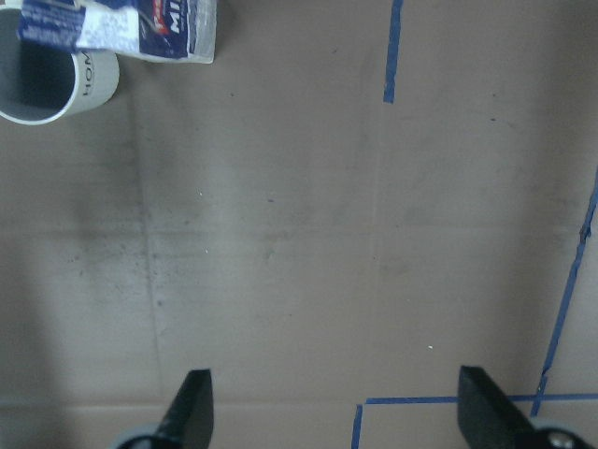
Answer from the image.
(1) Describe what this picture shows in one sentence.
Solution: An open gripper with two dark fingers is above a mostly bare, greyish-tan surface marked with strips of blue tape, with a white mug with a dark inside and a blue and white package at the top left.
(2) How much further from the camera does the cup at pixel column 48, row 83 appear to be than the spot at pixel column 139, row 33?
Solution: around 0.162 m
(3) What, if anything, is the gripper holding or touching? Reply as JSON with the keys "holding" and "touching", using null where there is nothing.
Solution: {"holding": null, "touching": null}
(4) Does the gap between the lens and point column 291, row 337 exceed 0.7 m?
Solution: nope
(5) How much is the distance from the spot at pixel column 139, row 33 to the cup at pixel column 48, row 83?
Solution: around 0.218 m
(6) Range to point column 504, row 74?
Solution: around 0.419 m
